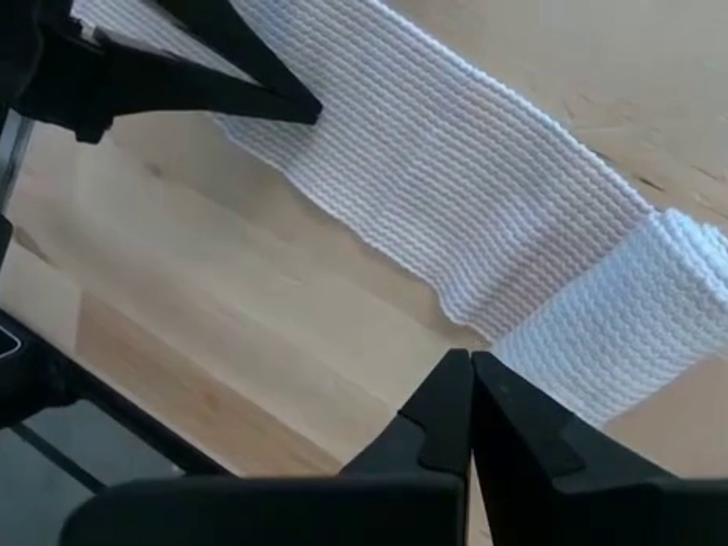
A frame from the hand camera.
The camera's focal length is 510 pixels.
Prompt: Which side of the flat stretch at [382, 141] needs a block so the short roll at [647, 302] can't slide sideways into it, right or left, from the camera's view?
Response: right

Prompt: For someone standing in front of the camera and facing it, is the short roll at [647, 302] to their left or right?
Response: left

